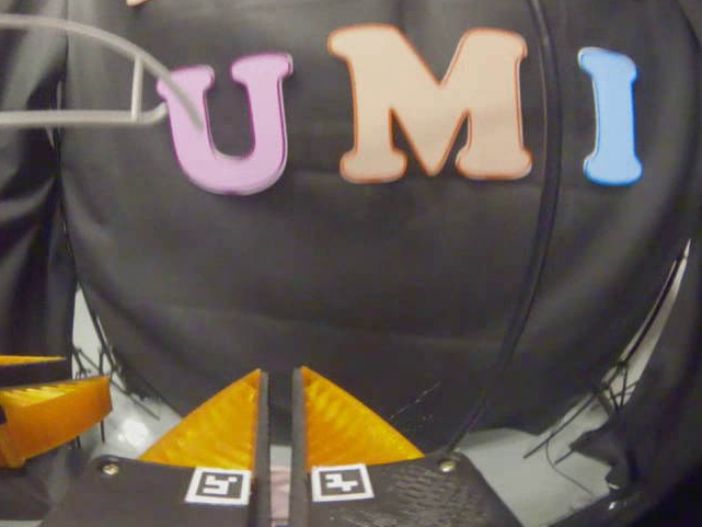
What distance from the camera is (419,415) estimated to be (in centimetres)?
83.8

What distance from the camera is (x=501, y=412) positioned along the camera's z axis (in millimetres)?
897

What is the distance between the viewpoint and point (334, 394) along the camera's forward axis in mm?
126

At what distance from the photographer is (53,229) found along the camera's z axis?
620mm

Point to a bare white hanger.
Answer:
(13, 119)

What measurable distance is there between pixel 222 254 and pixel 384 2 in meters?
0.636

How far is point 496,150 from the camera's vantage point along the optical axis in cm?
54.2

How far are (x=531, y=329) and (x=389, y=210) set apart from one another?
44.1 cm

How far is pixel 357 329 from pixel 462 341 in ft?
0.757

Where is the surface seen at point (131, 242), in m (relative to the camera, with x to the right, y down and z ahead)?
(-0.495, -0.045, 0.681)

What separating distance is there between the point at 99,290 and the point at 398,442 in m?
0.937

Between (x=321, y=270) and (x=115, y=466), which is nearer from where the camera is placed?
(x=115, y=466)

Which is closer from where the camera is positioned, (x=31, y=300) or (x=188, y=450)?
(x=188, y=450)

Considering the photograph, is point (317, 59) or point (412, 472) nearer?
point (412, 472)

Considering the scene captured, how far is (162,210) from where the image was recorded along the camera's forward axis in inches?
25.39

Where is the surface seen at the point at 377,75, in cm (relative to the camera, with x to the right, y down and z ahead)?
(5.8, -34.1, 49.2)

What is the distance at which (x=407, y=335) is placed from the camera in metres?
0.713

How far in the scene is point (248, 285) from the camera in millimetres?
691
